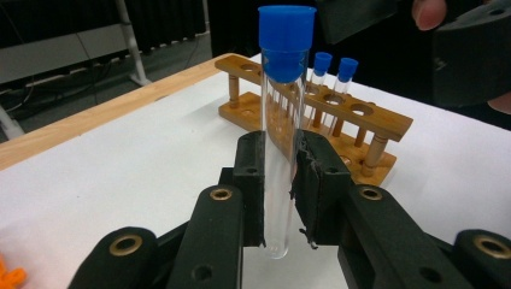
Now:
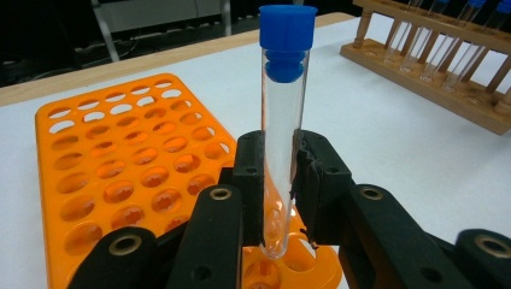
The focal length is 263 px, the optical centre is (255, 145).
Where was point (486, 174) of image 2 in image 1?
hidden
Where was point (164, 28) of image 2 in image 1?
[67, 69]
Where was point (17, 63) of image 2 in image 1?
out of view
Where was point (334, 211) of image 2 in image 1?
on the gripper
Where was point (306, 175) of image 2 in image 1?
on the gripper
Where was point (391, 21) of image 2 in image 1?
hidden
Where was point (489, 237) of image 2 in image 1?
on the gripper
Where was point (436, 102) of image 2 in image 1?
hidden
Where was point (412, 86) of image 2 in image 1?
hidden
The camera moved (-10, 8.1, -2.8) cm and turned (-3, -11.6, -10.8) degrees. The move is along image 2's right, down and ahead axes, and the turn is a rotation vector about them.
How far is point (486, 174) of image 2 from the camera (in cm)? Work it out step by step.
In image 1: hidden, so can't triangulate
Estimated depth ≈ 24.3 cm
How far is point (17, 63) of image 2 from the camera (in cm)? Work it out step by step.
In image 1: out of view, so can't triangulate
Estimated depth ≈ 163.3 cm
